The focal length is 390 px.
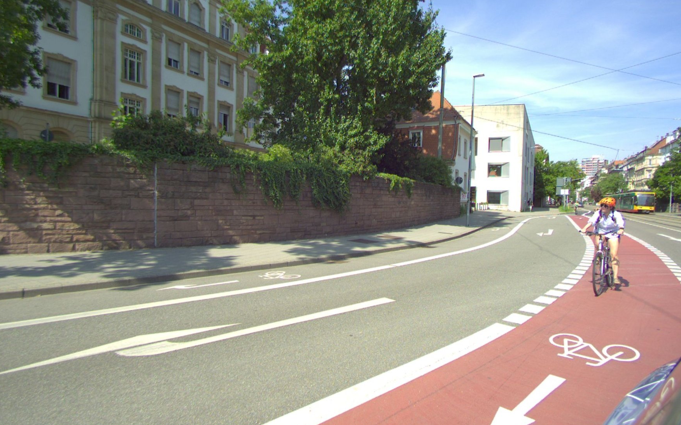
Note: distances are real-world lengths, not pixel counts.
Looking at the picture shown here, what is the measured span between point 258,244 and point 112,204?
13.1 ft

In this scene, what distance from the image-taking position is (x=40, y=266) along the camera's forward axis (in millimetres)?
7529

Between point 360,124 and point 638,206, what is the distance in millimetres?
54573

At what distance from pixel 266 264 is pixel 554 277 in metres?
6.14

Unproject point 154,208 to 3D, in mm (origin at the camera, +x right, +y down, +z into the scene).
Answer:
(-4956, -103, 10137)

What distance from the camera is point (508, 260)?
1043cm

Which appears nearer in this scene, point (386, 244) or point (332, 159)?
point (386, 244)

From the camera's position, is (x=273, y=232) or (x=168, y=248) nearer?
(x=168, y=248)

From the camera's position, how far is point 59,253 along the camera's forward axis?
887 centimetres

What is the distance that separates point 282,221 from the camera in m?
12.7

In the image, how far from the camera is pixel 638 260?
1065 centimetres

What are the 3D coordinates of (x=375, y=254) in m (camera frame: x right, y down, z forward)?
(1.03, 1.20, 11.60)

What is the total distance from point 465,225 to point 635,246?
8.61 metres

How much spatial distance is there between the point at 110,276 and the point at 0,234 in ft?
12.3

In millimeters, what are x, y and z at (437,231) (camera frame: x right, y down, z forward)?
(4556, 843, 18278)

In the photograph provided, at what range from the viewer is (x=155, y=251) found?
31.7 ft

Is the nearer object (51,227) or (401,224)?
(51,227)

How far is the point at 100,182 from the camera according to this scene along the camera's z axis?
9413mm

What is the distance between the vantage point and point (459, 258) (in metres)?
10.9

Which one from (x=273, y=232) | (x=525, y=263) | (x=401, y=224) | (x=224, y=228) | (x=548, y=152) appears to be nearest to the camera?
(x=525, y=263)

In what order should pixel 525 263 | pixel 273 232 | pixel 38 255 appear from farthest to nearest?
pixel 273 232 > pixel 525 263 > pixel 38 255

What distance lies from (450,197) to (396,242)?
630 inches

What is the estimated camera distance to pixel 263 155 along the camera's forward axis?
14639 millimetres
